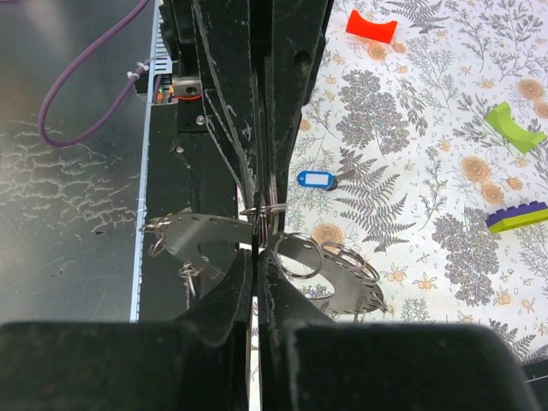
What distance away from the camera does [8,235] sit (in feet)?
1.52

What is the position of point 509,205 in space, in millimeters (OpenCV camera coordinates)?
(318, 0, 512)

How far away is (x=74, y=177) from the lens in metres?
0.50

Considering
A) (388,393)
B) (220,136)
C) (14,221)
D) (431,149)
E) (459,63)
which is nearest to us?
(388,393)

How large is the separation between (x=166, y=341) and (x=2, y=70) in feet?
2.34

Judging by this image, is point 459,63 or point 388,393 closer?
point 388,393

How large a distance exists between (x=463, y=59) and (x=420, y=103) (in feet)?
0.40

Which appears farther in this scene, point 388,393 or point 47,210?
point 47,210

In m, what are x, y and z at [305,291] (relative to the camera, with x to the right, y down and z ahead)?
(0.038, 0.106, 0.455)

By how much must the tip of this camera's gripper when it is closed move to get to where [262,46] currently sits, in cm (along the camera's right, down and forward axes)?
(0.3, -8.4, 0.1)

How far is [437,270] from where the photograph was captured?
0.47 metres

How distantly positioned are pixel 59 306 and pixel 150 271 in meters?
0.12

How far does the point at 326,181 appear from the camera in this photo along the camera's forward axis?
0.50 meters

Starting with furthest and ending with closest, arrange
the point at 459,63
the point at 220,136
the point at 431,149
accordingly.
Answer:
the point at 459,63 > the point at 431,149 > the point at 220,136

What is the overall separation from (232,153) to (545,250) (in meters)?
0.48

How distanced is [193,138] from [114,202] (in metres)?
0.14

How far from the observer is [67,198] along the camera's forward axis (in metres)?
0.48

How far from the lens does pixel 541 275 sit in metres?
0.48

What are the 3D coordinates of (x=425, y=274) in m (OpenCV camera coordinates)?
(0.189, 0.086, 0.470)

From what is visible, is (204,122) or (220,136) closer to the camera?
(220,136)

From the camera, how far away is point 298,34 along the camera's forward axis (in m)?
0.14

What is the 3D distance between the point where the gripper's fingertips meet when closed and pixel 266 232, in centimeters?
2.4

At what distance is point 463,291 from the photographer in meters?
0.46

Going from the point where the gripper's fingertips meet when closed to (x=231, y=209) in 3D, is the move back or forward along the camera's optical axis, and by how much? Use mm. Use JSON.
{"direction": "forward", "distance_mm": 341}

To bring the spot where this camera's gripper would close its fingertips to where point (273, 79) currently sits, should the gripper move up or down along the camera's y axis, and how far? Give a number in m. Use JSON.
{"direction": "up", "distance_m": 0.071}

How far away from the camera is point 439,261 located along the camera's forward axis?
477mm

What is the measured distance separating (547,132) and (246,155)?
583mm
